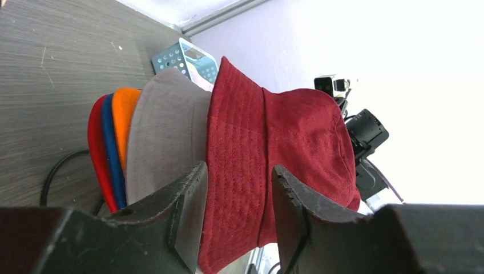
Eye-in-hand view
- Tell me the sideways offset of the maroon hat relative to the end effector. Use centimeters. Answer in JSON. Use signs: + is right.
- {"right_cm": 2.7}
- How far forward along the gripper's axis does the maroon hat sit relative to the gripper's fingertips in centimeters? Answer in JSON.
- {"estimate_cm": 5.4}
